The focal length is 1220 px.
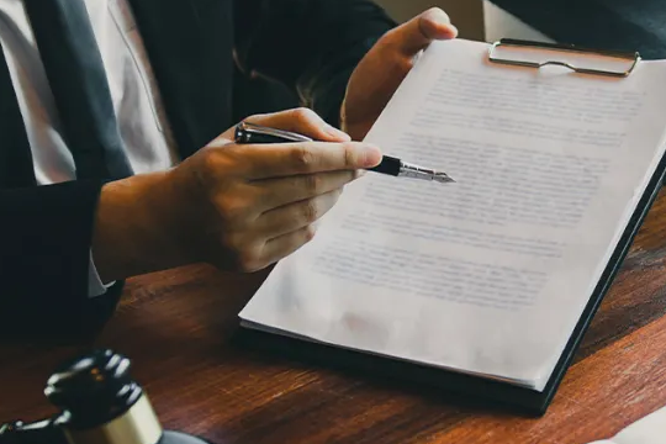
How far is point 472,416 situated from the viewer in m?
0.90

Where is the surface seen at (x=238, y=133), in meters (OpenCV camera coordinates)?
(-0.08, -0.08, 1.07)

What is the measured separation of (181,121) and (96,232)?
21.5 inches

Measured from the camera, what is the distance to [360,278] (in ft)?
3.48

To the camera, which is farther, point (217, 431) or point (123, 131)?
point (123, 131)

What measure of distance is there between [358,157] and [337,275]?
12 cm

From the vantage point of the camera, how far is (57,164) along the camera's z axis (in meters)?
1.52

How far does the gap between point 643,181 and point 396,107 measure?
269 mm

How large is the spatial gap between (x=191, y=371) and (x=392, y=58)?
50 cm

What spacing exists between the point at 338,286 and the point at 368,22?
2.34ft

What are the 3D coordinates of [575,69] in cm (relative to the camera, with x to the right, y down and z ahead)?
(23, -14, 115)

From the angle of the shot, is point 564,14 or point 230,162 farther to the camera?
point 564,14

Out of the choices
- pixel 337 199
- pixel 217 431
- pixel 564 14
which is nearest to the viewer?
pixel 217 431

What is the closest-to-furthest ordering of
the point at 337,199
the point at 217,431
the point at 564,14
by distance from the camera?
the point at 217,431, the point at 337,199, the point at 564,14

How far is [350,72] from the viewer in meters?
1.63

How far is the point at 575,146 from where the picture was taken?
1077 millimetres

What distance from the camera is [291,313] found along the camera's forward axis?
40.9 inches

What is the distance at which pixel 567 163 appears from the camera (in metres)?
1.07

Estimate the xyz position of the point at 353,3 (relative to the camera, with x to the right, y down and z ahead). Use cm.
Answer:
(3, -31, 174)

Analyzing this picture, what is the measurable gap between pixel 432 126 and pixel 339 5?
2.06 feet

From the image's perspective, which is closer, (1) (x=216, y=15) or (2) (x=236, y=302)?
(2) (x=236, y=302)

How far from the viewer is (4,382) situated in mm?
1031

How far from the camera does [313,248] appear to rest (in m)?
1.11
